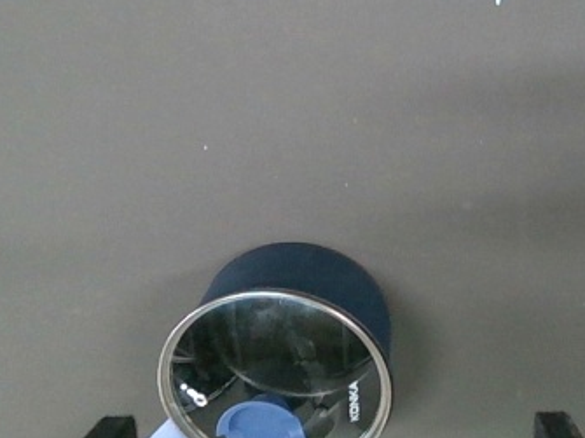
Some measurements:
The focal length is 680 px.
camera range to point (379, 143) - 495 mm
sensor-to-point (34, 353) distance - 637 mm
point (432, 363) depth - 571 mm
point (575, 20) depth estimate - 432 mm
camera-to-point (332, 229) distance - 532 mm
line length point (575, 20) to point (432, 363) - 301 mm
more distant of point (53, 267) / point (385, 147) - Point (53, 267)
